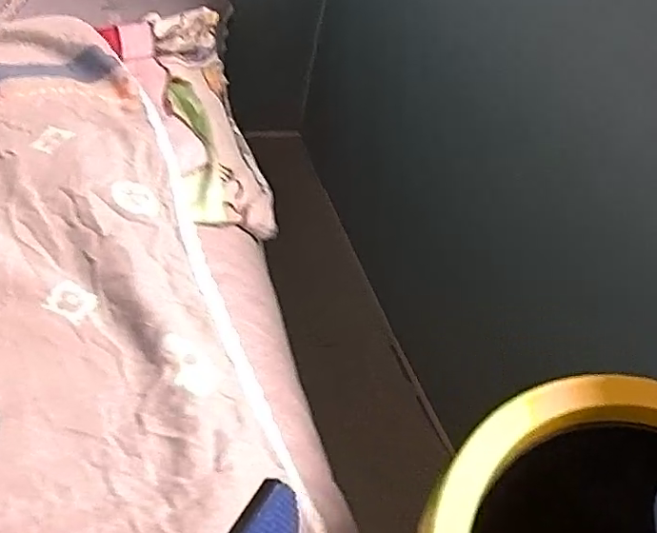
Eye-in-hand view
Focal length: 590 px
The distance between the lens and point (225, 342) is 392 millimeters.
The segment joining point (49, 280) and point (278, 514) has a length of 367 millimeters.
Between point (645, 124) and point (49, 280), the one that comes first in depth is point (49, 280).
